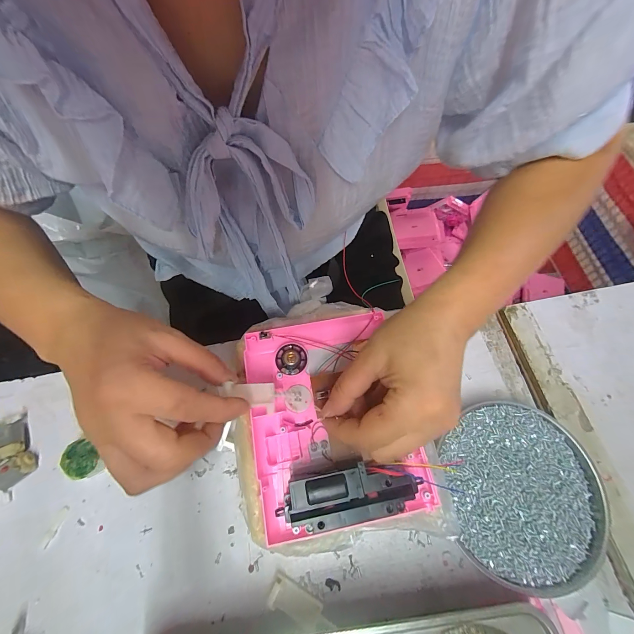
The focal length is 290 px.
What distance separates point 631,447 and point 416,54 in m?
0.366

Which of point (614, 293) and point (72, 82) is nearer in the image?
point (72, 82)

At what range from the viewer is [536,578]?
22.0 cm

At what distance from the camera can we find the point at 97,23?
0.134m

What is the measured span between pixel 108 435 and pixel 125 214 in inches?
6.62

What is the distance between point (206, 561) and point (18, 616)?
142mm

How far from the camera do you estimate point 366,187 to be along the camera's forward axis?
250mm

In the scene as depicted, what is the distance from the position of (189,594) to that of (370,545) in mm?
148

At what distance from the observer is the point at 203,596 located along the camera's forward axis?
9.07 inches

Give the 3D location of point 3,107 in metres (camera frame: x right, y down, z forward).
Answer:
(-0.178, -0.119, 0.166)

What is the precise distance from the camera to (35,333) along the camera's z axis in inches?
7.94

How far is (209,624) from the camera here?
8.83 inches

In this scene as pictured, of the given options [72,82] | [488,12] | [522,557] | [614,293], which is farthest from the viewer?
[614,293]

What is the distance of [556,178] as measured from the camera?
24.3 centimetres

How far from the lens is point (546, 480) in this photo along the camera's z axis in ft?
0.821

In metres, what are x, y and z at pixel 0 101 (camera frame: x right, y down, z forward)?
(-0.177, -0.121, 0.165)

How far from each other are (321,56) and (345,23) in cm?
1.7

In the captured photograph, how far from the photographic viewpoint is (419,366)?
17.8 centimetres

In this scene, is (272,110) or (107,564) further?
(107,564)

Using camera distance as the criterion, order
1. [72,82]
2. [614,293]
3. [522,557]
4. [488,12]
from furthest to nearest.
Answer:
[614,293]
[522,557]
[488,12]
[72,82]

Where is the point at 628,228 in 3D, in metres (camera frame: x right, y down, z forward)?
(0.923, -0.262, 0.870)

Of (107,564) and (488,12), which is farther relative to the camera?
(107,564)

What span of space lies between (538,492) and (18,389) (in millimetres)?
486
